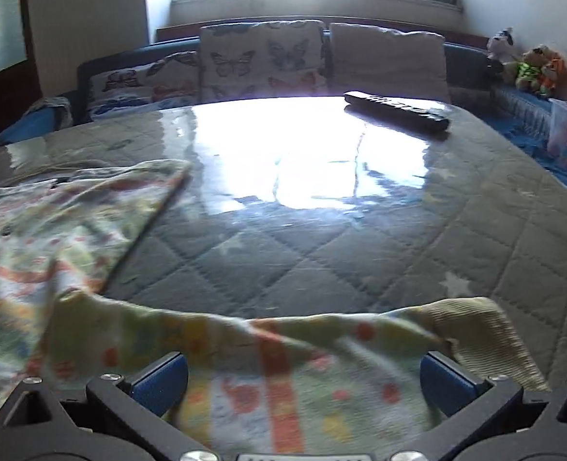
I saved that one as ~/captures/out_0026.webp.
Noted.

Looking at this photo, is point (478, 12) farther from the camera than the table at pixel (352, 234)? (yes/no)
yes

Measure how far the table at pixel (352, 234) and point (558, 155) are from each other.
Just about 140.3 cm.

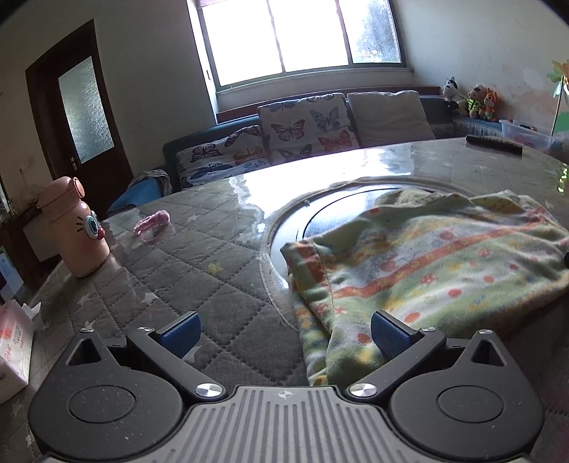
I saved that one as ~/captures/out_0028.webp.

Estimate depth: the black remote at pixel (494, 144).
The depth is 46.4 cm.

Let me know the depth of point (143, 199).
It's about 123.9 cm away.

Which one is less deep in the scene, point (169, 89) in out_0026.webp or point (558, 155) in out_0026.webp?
Should be point (558, 155) in out_0026.webp.

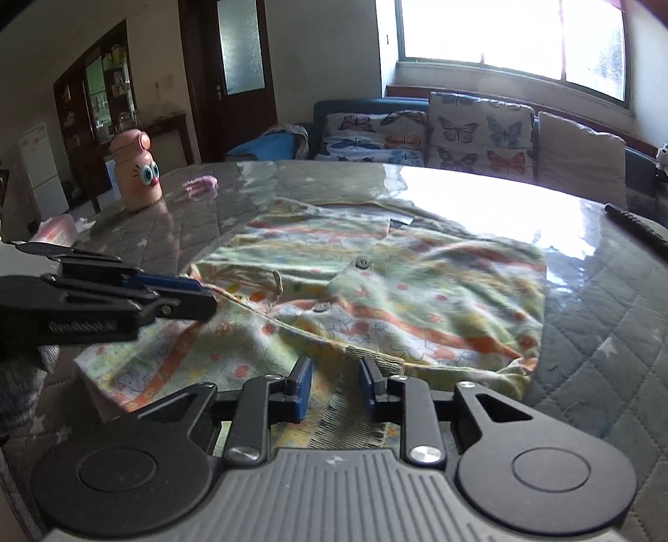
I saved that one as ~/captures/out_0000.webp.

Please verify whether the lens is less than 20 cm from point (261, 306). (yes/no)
no

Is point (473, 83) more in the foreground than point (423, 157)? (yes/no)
no

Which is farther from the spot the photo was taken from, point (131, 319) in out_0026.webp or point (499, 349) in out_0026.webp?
Point (131, 319) in out_0026.webp is more distant.

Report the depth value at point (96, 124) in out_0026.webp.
Approximately 52.9 cm.

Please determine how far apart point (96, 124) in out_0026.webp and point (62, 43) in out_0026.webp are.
That's roughly 175.3 cm.

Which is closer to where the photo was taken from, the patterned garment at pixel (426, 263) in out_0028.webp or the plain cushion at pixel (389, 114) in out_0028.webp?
The patterned garment, I think.

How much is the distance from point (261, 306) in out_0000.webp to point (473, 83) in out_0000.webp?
Approximately 248.9 cm.

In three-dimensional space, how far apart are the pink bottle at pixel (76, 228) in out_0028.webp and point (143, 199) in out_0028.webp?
About 107.8 cm.

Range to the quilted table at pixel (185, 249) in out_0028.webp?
Its depth is about 31.7 cm.

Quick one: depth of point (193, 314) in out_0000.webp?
18.3 cm or so.

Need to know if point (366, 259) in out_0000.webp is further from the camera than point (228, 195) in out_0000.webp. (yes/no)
no

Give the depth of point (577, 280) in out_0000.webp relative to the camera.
It's roughly 24.1 cm from the lens.

